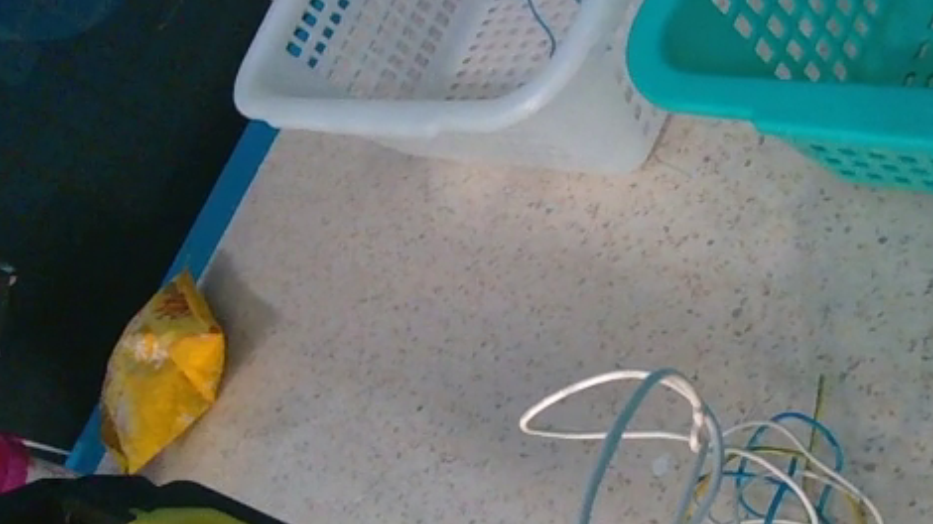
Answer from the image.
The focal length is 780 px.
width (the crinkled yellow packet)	3 inches
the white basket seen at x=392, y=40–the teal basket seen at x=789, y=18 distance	11 inches
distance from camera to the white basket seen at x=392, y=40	19 inches
